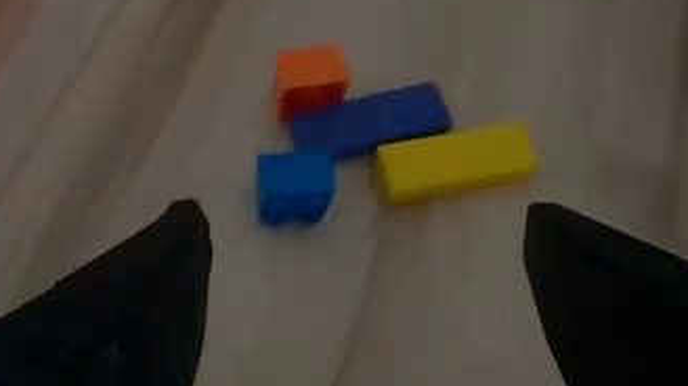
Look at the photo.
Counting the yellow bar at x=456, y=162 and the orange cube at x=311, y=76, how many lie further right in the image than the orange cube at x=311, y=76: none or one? one
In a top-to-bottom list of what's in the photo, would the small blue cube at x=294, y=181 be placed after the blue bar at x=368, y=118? yes
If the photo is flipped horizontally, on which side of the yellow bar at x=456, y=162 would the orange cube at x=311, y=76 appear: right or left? right
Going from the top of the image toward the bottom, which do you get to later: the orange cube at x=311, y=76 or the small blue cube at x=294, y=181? the small blue cube
